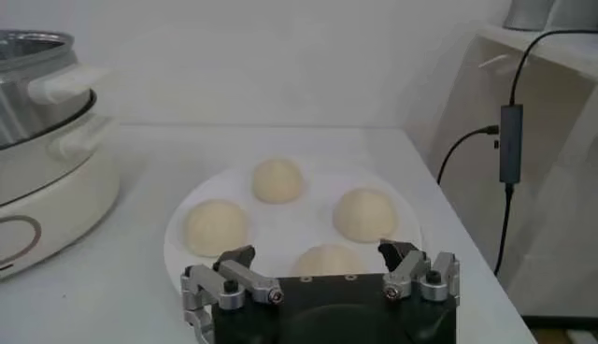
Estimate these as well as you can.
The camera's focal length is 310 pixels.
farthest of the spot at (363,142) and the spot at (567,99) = the spot at (363,142)
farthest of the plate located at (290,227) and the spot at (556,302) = the spot at (556,302)
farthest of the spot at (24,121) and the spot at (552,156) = the spot at (552,156)
